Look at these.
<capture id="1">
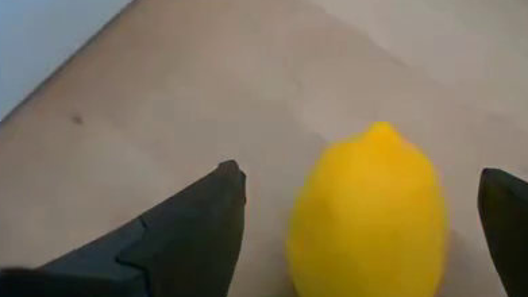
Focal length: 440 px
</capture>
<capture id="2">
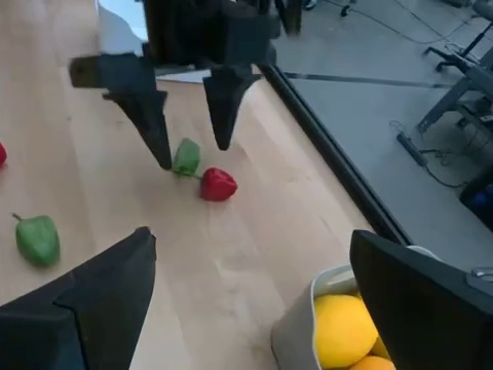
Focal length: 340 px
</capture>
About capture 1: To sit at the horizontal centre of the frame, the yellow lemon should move left.
